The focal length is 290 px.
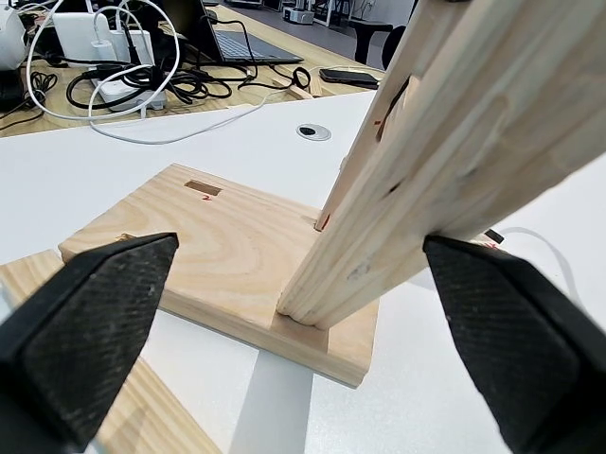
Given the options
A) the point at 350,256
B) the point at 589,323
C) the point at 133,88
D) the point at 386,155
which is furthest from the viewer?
the point at 133,88

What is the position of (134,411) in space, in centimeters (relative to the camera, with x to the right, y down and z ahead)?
(-8.9, 9.6, 15.5)

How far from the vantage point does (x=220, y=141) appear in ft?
1.284

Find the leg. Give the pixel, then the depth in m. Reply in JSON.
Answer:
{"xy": [417, 181], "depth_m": 0.076}

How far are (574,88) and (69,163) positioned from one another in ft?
1.311

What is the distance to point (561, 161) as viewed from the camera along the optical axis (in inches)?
2.90

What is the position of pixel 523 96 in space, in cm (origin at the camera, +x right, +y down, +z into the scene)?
(5.1, -3.1, 6.6)

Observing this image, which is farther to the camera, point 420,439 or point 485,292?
point 420,439

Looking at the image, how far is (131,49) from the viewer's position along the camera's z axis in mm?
463

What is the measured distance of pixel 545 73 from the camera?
0.062 meters

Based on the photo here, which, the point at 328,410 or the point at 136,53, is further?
the point at 136,53

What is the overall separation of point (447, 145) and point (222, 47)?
2.668 ft

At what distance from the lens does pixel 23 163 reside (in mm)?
299

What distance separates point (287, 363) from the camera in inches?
7.59

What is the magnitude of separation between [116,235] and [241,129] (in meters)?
0.290

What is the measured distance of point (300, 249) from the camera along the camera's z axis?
0.202m

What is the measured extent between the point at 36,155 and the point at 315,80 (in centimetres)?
52.8

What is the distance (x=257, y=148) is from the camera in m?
0.394
